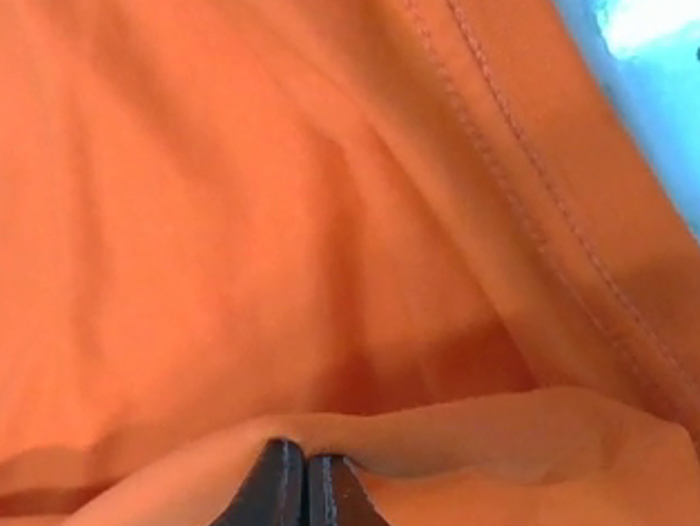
I need to know: is the surface at <533, 63> nearer the camera than the surface at <12, 192> is? Answer in JSON. Answer: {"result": true}
does the surface at <578, 437> exceed 9 cm in distance from the camera
Answer in JSON. Answer: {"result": true}
Find the depth of the surface at <76, 237>. Report lengths in centimetres. Answer in JSON. Answer: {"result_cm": 27.6}
How far into the scene is the surface at <649, 469>, counting from the camera, in centimetres? Answer in JSON. Answer: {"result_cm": 18.9}
How far into the scene is the surface at <331, 188>, counting from the camera, in centimetres? Answer in JSON. Answer: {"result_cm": 23.1}
